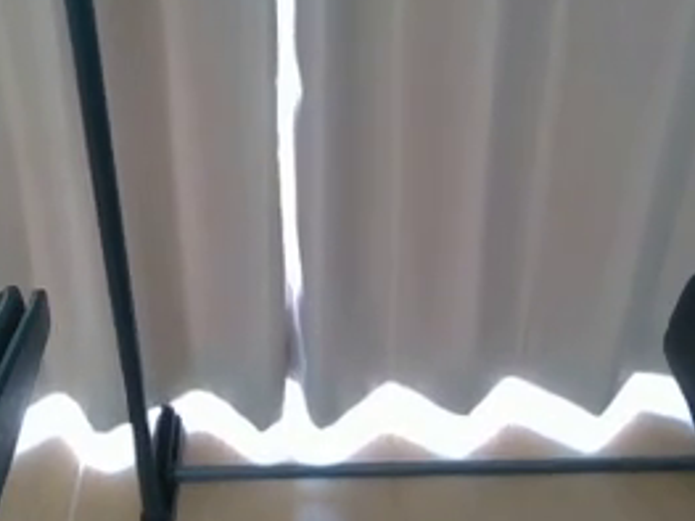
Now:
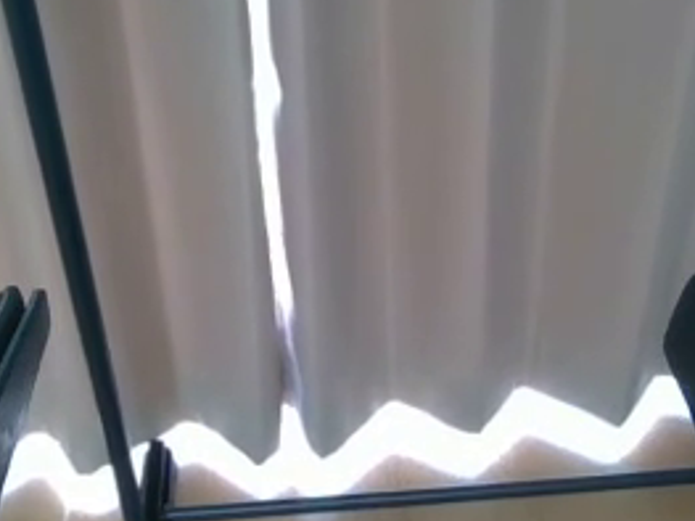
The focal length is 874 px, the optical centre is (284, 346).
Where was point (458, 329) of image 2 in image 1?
[453, 316]
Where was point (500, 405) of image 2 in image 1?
[489, 391]
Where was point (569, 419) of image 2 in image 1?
[553, 407]
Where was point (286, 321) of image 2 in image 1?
[295, 301]
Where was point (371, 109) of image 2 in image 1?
[384, 108]
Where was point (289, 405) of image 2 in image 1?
[293, 380]
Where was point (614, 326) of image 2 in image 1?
[597, 322]
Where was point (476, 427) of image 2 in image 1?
[466, 410]
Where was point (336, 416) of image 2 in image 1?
[336, 392]
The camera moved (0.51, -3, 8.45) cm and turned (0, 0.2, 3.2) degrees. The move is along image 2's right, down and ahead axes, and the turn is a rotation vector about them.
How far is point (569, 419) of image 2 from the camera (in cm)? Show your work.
In image 1: (553, 407)
Lens distortion: small
Corrected for the turn = (553, 407) rotated by (0, -0.2, -3.2) degrees = (553, 392)
Shift in y = 392 − 419 = -27 px
Pixels from centre = 392 − 346 = 46 px
Depth = (focal length × move down − pixels from centre × move ahead) / shift = (874 × (-3) − 46 × 8.45) / (-27) = (-2622 − 388.7) / (-27) = -3010.7 / (-27) = 111.5 cm
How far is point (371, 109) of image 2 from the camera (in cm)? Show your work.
In image 1: (384, 108)
Lens distortion: small
Corrected for the turn = (384, 108) rotated by (0, -0.2, -3.2) degrees = (367, 103)
Shift in y = 103 − 109 = -6 px, too small to triangulate
Depth by eye ≈ 86.0 cm
